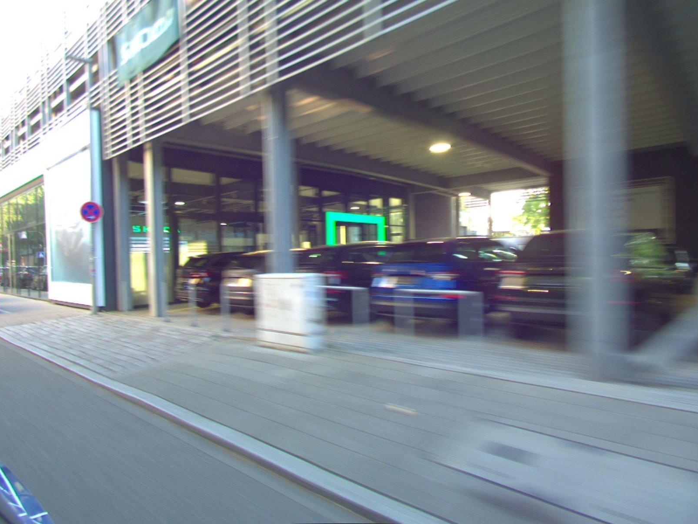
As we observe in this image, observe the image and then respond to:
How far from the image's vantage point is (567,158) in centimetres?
1850

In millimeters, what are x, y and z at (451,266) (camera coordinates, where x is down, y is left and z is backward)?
(70, -1611, -6826)

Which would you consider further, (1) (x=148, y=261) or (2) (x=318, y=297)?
(1) (x=148, y=261)

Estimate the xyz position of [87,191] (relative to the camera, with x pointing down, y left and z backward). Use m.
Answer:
(-2.08, 7.90, -13.14)

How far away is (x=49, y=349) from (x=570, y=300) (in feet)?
27.8

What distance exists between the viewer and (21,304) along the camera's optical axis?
16.8 meters

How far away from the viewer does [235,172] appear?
1628cm

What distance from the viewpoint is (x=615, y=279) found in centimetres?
431

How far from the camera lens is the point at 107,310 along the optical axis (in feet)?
42.2

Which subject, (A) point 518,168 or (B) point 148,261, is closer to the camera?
(B) point 148,261

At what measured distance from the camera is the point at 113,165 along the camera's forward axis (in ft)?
42.2

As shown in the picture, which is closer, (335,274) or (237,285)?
(335,274)

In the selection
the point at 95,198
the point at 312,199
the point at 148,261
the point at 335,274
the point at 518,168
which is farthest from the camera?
the point at 312,199

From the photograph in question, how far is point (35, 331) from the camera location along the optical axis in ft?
33.3

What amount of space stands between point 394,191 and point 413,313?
17269 mm

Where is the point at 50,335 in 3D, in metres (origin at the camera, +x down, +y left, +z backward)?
(1.55, 6.48, -9.45)

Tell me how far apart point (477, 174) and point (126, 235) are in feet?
52.1

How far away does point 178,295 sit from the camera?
40.0 feet

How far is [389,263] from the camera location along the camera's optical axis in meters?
7.36

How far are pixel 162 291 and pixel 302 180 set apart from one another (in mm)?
8861

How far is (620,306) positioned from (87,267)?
13851mm

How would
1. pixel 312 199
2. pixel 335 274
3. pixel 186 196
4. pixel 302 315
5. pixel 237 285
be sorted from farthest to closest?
pixel 312 199 → pixel 186 196 → pixel 237 285 → pixel 335 274 → pixel 302 315

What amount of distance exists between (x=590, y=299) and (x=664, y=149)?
16.2 metres
